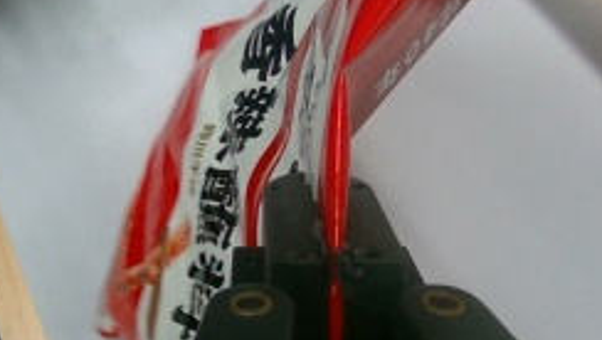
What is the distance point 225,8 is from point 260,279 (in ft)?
0.745

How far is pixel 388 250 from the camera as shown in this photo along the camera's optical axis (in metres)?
0.083

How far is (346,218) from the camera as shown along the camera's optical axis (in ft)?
0.293

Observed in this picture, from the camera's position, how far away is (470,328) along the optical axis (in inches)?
2.60

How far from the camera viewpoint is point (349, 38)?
91 mm

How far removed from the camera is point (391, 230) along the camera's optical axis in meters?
0.089

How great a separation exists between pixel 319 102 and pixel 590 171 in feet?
0.579

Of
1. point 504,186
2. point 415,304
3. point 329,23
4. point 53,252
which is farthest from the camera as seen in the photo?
point 53,252

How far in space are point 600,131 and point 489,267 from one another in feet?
0.245

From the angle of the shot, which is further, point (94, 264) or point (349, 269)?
point (94, 264)

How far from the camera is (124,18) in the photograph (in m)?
0.293

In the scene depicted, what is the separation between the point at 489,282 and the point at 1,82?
27.1cm

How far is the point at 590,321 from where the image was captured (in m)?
0.209

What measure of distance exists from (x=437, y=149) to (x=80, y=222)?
0.174 meters

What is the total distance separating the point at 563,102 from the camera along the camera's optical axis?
0.788ft

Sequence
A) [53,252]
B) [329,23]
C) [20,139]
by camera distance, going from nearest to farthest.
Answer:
[329,23]
[53,252]
[20,139]

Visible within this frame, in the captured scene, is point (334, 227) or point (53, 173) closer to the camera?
point (334, 227)

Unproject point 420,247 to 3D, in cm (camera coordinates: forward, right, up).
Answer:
(23.0, 5.0, -3.3)

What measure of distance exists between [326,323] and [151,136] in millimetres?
206

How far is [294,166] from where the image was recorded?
11.6 cm

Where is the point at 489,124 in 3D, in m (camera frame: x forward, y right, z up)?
(0.243, 0.083, 0.020)

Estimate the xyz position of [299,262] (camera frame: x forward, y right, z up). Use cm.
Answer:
(7.9, 0.0, -1.4)
